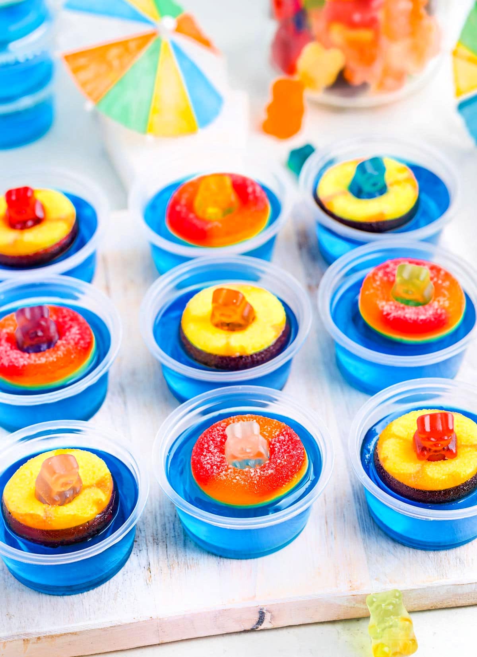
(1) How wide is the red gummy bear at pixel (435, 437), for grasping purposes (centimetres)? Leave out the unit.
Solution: 1.4
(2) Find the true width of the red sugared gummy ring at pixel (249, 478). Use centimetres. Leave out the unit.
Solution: 3.9
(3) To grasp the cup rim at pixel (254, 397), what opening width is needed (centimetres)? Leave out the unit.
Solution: 6.2
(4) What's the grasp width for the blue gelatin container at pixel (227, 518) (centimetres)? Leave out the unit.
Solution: 5.8
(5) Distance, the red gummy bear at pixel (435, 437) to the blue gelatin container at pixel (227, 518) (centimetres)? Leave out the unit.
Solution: 7.3
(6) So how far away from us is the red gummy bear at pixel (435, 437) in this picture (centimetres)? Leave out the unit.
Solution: 44.9
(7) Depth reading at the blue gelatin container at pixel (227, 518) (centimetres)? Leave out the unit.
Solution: 44.3
